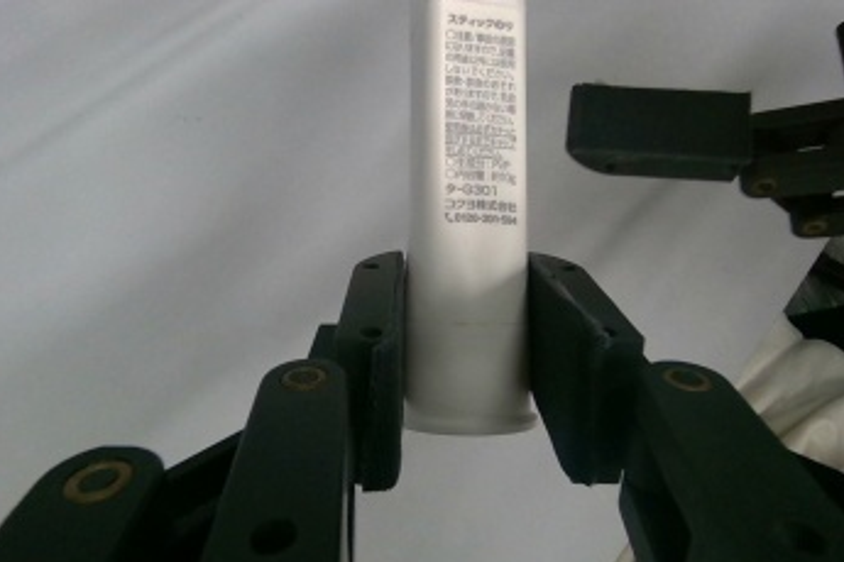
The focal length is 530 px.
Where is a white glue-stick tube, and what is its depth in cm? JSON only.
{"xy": [466, 277], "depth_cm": 9.7}
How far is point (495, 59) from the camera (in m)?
0.100
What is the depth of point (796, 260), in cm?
26.4
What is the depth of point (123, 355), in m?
0.146
